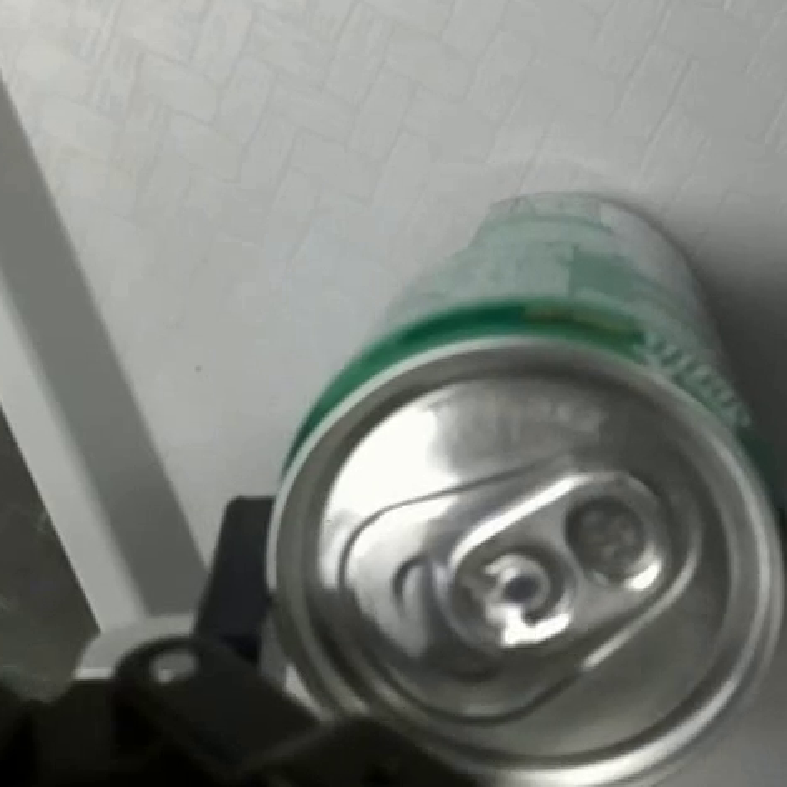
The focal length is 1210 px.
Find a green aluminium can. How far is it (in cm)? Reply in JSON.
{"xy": [527, 517], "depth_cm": 13.1}
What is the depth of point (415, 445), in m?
0.132
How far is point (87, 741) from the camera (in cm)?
10.9
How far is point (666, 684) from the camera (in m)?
0.133
